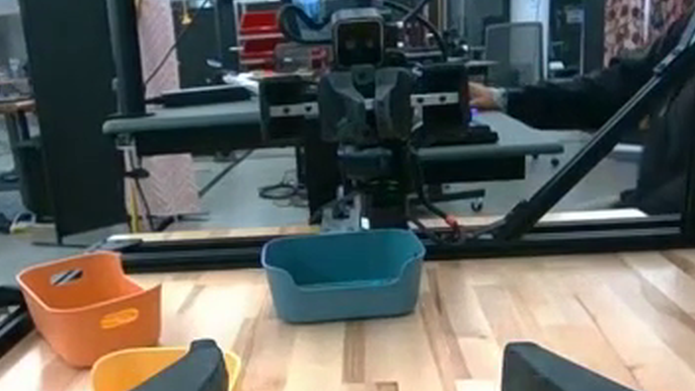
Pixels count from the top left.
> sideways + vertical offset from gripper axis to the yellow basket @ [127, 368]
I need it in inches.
Left by 5.4 inches, down by 6.6 inches.
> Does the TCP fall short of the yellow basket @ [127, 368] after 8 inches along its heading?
Yes.
